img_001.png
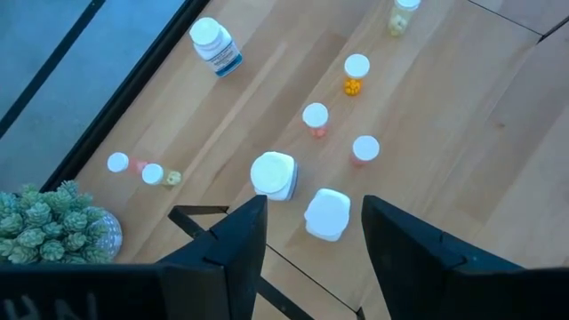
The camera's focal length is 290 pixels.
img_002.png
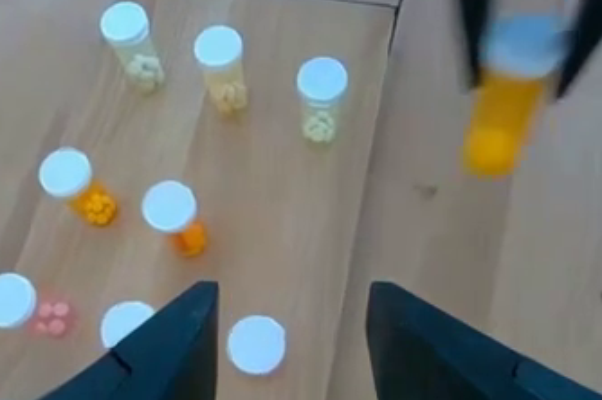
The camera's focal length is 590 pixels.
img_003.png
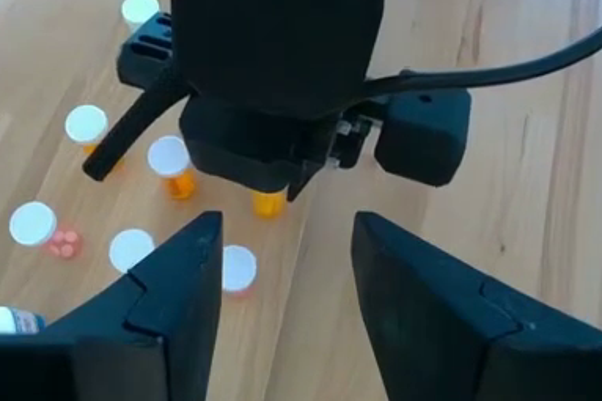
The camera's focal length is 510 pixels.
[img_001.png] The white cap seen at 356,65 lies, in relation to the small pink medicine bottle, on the right side of it in the image.
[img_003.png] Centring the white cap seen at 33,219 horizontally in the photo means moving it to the right.
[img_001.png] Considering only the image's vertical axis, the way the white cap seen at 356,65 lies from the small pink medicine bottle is up.
